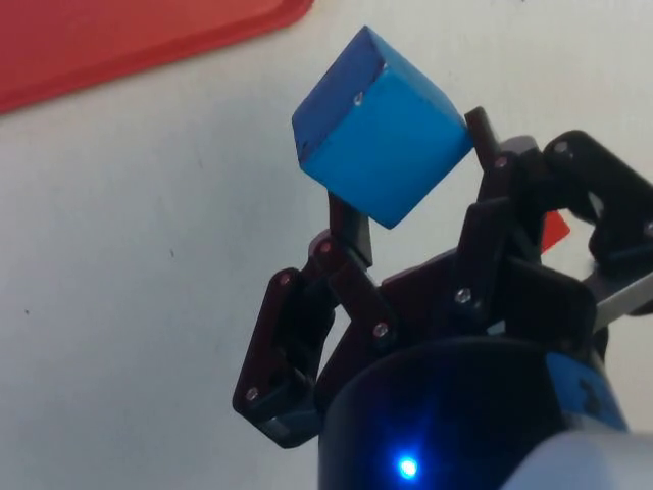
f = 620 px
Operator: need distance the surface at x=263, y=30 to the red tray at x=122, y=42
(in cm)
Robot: about 8.6 cm
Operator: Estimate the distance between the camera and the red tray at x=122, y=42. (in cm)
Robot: about 38.3 cm
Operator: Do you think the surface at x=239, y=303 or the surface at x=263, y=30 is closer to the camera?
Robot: the surface at x=263, y=30
